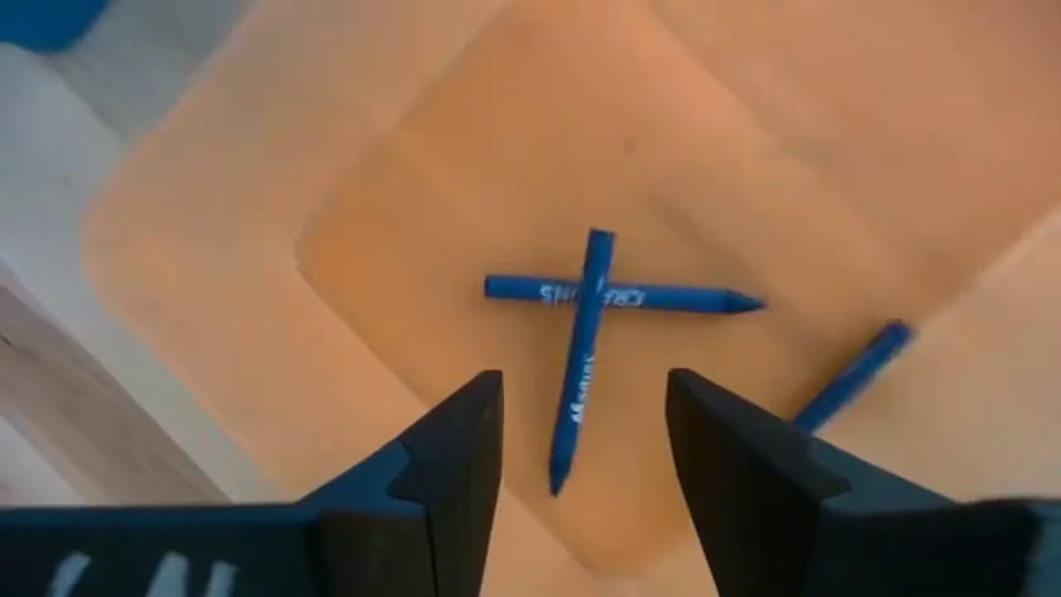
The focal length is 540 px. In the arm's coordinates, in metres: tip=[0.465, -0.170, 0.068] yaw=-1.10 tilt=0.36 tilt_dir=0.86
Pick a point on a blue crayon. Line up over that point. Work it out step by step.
Blue crayon: pixel (602, 239)
Spot straight below the gripper: (603, 349)
Offset right in the picture ≈ -0.001 m
Offset up in the picture ≈ 0.035 m
Picture right, in the arm's axes = (cos(yaw), sin(yaw)) = (cos(-1.10), sin(-1.10)) = (0.454, -0.891)
Picture up, in the arm's axes = (-sin(yaw), cos(yaw)) = (0.891, 0.454)
Move = offset right × picture right + offset up × picture up = -0.001 × (0.454, -0.891) + 0.035 × (0.891, 0.454) = (0.031, 0.017) m
Target = tip + move = (0.465, -0.170) + (0.031, 0.017) = (0.496, -0.153) m
Length of the move = √(0.031² + 0.017²) = 0.035 m
Lined up before moving (within 0.02 m)? 0.035 ≥ 0.02, so no
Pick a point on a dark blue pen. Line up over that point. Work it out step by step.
Dark blue pen: pixel (551, 291)
Spot straight below the gripper: (603, 349)
Offset right in the picture ≈ -0.017 m
Offset up in the picture ≈ 0.020 m
Picture right, in the arm's axes = (cos(yaw), sin(yaw)) = (cos(-1.10), sin(-1.10)) = (0.454, -0.891)
Picture up, in the arm's axes = (-sin(yaw), cos(yaw)) = (0.891, 0.454)
Move = offset right × picture right + offset up × picture up = -0.017 × (0.454, -0.891) + 0.020 × (0.891, 0.454) = (0.010, 0.024) m
Target = tip + move = (0.465, -0.170) + (0.010, 0.024) = (0.475, -0.146) m
Length of the move = √(0.010² + 0.024²) = 0.026 m
Lined up before moving (within 0.02 m)? 0.026 ≥ 0.02, so no
